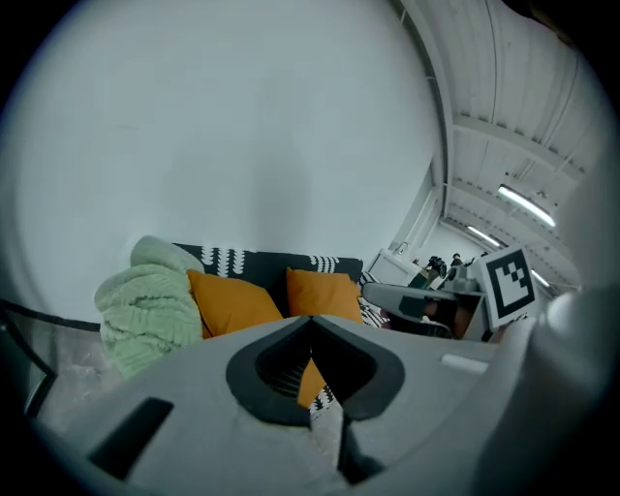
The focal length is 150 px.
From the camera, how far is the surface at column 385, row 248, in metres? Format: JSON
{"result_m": 1.846}
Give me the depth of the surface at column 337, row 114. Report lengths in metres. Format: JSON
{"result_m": 0.587}
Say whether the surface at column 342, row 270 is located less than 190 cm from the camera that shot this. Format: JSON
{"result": true}
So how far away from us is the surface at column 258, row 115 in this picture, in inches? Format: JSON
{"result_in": 16.7}
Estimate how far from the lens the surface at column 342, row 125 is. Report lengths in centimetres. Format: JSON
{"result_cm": 63.4}
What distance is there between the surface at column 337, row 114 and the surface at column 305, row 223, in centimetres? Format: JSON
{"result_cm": 60.6}
